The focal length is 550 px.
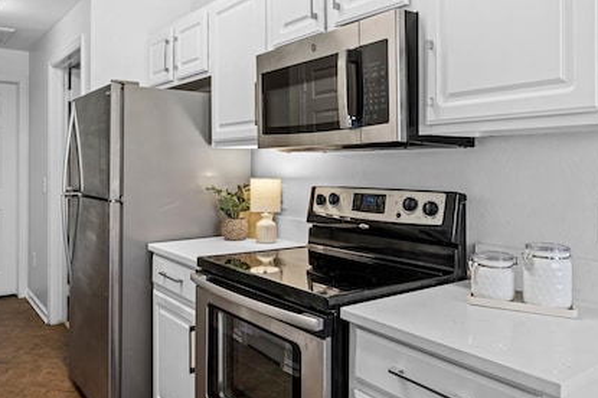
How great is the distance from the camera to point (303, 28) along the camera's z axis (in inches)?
78.6

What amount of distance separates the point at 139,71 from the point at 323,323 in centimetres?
235

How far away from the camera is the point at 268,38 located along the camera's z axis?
2182 millimetres

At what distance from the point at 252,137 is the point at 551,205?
1179mm

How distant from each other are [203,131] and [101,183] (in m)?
0.54

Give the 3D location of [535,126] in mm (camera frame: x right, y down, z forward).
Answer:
(569, -179, 1358)

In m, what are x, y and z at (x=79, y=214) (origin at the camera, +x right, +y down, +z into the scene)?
(-1.14, 0.08, 2.78)

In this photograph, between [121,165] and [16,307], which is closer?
[121,165]

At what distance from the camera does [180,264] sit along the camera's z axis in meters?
2.26

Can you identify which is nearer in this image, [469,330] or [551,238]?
[469,330]

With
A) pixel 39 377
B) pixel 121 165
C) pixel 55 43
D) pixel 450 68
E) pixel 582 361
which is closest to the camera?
pixel 582 361

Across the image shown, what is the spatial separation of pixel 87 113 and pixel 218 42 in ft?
2.52

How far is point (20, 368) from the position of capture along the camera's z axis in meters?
3.23

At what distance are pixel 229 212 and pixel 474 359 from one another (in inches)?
67.1

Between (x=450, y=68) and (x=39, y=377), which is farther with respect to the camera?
(x=39, y=377)

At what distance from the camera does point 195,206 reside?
2638 mm

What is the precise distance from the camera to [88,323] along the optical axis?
2.71m

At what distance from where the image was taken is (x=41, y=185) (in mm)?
4331

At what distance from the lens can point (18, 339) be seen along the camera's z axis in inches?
146

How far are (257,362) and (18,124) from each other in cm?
404

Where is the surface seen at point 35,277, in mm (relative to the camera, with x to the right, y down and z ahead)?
(-2214, 657, 4507)

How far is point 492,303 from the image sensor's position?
4.95 feet

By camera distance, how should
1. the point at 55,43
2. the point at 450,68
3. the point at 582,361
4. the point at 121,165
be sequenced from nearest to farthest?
the point at 582,361 → the point at 450,68 → the point at 121,165 → the point at 55,43
